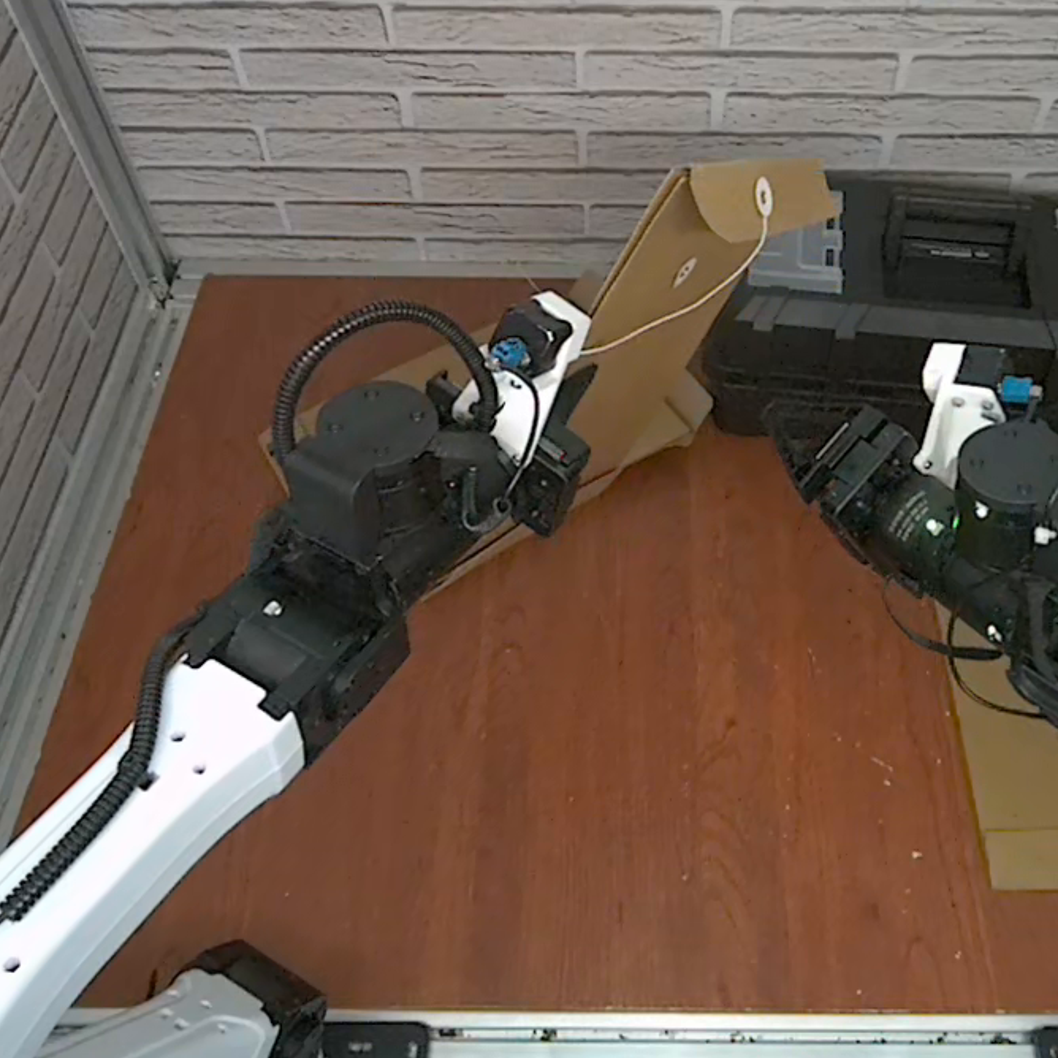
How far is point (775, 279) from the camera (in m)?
0.985
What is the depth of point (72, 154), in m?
1.106
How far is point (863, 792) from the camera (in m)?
0.894
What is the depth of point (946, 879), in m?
0.848
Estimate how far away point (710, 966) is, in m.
0.806
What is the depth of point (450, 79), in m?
1.092
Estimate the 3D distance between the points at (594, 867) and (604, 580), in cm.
23.8
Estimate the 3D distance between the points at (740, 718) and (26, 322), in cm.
71.5
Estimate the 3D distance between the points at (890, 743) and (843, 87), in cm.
60.3
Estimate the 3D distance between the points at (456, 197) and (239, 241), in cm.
24.9
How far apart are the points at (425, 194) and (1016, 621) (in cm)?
80.2
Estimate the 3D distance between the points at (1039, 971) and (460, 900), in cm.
41.7
